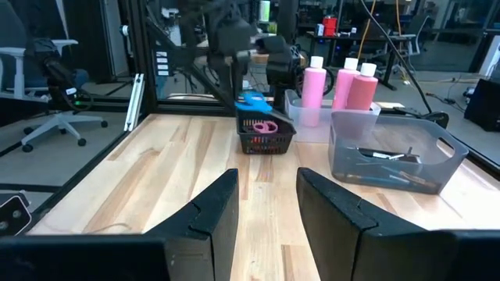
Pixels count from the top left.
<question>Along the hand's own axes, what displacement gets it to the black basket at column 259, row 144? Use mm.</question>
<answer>The gripper should go 10 mm right, 124 mm down and 363 mm forward.</answer>
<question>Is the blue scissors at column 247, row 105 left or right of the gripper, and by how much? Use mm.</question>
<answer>I'd say 14 mm left.</answer>
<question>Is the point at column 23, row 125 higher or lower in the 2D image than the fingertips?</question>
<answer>The point at column 23, row 125 is higher in the 2D image.</answer>
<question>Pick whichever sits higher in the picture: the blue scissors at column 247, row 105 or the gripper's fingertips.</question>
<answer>The blue scissors at column 247, row 105 is higher in the picture.</answer>
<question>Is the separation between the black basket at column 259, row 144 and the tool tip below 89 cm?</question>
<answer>Yes</answer>
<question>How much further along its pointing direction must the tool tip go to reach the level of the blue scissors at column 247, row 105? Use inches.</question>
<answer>13.4 in more.</answer>
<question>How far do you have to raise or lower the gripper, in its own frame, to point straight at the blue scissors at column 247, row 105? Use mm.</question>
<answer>Move the gripper 45 mm down.</answer>
